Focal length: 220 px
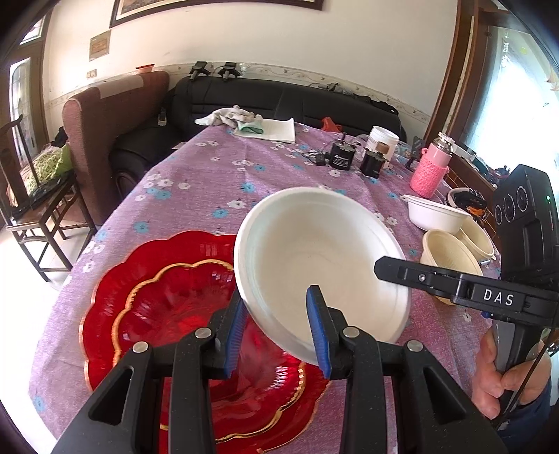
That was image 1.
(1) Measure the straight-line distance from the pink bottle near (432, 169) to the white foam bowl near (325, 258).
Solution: Approximately 49.0 cm
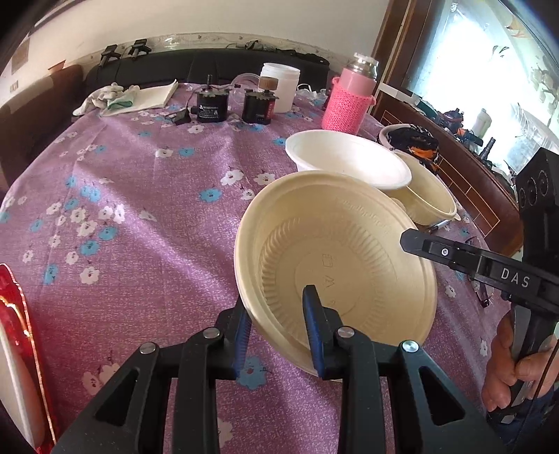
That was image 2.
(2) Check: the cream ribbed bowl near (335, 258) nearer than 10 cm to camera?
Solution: Nope
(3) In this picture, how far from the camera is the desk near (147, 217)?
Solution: Approximately 16.7 cm
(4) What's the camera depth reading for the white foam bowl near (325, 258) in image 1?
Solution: Approximately 16.7 cm
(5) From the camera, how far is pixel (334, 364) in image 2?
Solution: Approximately 6.7 cm
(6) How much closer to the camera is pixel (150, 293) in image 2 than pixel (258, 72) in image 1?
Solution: 119.1 cm
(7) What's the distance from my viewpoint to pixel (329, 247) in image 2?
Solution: Approximately 17.2 cm
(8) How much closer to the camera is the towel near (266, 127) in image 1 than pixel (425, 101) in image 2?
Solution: 24.9 cm
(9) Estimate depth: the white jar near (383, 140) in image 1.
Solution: Approximately 50.0 cm
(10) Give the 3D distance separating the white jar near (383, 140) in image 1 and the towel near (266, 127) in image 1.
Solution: Approximately 34.9 cm
